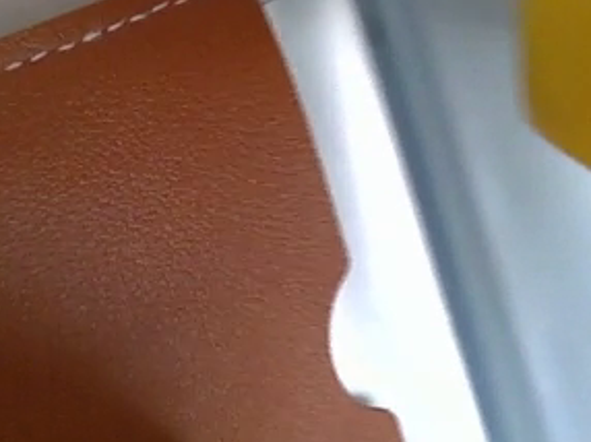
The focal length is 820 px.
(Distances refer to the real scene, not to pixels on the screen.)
The distance of pixel (211, 40) from pixel (44, 48) is about 0.020 meters.
The distance of pixel (164, 436) from pixel (201, 135) is about 0.035 meters.
The distance of pixel (129, 131) from pixel (46, 73) is about 0.011 meters.
The camera depth at pixel (46, 73) is 0.081 meters.
The z-distance from the camera to pixel (44, 48) is 0.081 meters.
